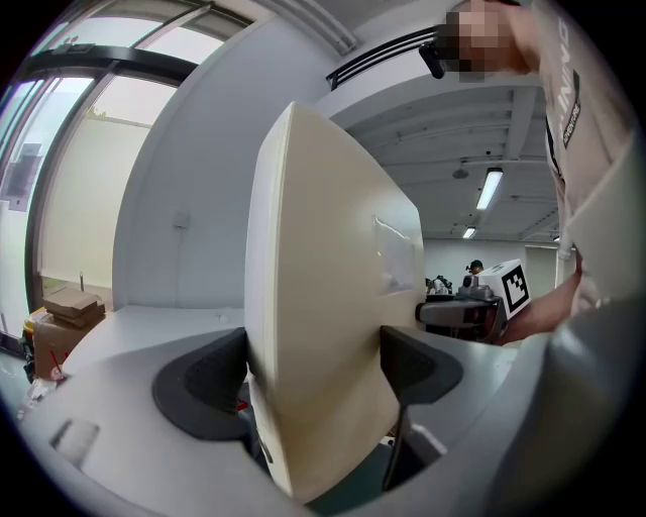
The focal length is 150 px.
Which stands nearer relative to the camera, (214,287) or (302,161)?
(302,161)

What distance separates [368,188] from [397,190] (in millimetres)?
48

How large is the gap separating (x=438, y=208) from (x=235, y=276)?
4144 millimetres

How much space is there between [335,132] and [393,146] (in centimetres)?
226.5

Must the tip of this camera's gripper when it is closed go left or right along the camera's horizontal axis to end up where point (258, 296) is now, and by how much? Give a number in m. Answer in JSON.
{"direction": "left", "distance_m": 0.037}

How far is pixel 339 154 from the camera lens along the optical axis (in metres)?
0.090

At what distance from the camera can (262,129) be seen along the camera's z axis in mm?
961

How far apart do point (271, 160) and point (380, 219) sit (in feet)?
0.271

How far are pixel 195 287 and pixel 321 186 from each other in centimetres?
103.5

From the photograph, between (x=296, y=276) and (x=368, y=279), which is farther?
(x=368, y=279)

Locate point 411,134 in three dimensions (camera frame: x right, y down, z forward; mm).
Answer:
(1047, -1459, 1370)

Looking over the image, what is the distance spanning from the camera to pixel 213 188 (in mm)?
784

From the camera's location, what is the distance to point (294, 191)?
66 mm

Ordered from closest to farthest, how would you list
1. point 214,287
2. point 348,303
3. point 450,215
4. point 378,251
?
1. point 348,303
2. point 378,251
3. point 214,287
4. point 450,215

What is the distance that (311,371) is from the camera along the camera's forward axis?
6.4 centimetres

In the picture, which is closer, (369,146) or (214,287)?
(214,287)

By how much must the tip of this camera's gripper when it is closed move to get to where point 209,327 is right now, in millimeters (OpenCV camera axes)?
(-492, 247, 417)

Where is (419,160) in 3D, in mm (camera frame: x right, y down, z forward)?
(1383, -1402, 1758)

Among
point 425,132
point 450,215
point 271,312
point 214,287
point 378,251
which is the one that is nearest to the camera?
point 271,312

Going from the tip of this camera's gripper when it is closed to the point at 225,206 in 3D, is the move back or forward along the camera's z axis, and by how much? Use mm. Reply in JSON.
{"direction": "forward", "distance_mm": 747}

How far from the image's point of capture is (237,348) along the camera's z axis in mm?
68

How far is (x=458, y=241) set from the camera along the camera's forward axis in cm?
427.3

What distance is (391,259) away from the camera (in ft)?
0.373

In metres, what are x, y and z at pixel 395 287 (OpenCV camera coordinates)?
(0.058, 0.024, 0.116)

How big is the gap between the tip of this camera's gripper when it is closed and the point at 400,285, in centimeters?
6.6

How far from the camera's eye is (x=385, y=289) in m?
0.106
